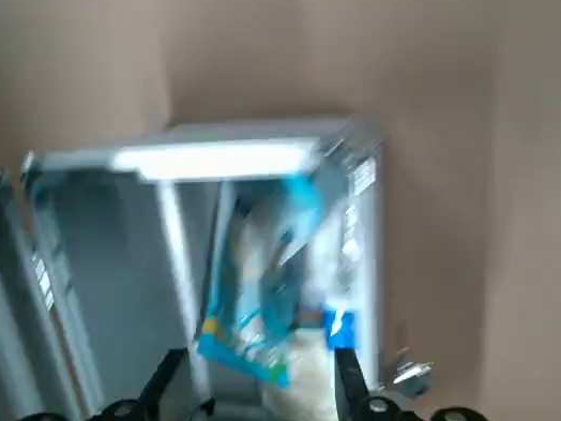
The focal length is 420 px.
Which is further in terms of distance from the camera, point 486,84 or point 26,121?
point 26,121

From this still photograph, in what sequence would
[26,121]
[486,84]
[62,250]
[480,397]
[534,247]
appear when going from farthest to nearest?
[26,121], [480,397], [534,247], [486,84], [62,250]

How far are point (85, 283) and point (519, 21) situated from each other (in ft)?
0.921

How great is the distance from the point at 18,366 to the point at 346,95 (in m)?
0.245

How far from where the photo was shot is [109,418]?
10.0 centimetres

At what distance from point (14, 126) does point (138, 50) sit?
5.15 inches

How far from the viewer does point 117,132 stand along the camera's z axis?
31.1 cm

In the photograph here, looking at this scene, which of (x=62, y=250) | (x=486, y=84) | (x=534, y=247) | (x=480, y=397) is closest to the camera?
(x=62, y=250)

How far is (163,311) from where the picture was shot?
0.307 m

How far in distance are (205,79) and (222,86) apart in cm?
1.3

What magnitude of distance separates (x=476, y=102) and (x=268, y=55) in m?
0.131

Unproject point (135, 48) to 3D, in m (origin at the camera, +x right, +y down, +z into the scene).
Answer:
(-0.100, -0.111, 0.287)

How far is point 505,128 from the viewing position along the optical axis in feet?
0.798

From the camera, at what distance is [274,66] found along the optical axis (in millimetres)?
267

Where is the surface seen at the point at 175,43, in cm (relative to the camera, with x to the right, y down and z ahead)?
(-7.0, -11.1, 27.9)

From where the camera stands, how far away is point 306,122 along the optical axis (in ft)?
0.836

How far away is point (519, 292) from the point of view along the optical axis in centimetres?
27.1

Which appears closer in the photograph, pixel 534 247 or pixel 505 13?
pixel 505 13

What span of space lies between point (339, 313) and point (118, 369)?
150 millimetres

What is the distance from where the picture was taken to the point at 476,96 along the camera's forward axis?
0.242 meters

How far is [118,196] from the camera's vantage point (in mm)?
261

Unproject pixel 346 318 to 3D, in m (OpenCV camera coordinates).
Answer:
(0.046, 0.076, 0.290)
